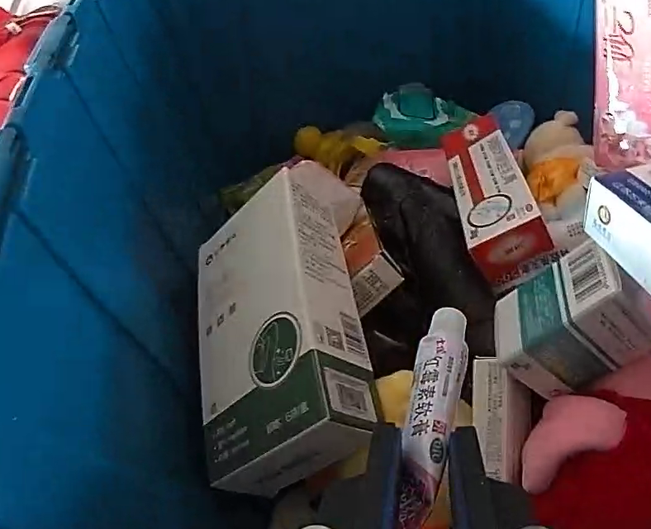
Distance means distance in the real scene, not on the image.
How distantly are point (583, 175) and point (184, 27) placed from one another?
36.3cm

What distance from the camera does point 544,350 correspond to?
0.581 feet

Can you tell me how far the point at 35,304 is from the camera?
145 millimetres

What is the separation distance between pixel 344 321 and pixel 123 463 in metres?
0.104

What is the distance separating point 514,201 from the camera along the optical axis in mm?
242

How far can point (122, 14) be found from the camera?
1.063 feet

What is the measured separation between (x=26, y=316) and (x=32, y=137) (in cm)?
7.6

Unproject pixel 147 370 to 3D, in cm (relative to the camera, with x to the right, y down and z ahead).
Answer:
(-7.8, 4.3, 20.5)

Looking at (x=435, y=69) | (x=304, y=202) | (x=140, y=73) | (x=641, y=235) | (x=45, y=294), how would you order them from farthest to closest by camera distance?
(x=435, y=69), (x=140, y=73), (x=304, y=202), (x=45, y=294), (x=641, y=235)

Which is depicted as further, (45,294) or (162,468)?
(162,468)

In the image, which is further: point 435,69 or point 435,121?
point 435,69

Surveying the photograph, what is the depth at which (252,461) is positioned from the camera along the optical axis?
0.183 metres

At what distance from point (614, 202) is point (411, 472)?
3.98 inches

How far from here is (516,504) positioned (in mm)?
82

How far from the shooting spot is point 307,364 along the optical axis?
18.1 centimetres

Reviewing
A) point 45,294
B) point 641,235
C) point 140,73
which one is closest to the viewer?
point 641,235

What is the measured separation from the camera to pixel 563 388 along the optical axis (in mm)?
182

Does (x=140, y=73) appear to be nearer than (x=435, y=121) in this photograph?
Yes

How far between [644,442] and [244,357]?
16.1cm

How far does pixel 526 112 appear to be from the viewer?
0.428 m

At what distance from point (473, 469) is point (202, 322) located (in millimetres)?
180

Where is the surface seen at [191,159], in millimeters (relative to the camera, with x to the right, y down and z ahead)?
(-117, -90, 419)

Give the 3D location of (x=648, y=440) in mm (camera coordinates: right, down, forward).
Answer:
(113, 62, 145)
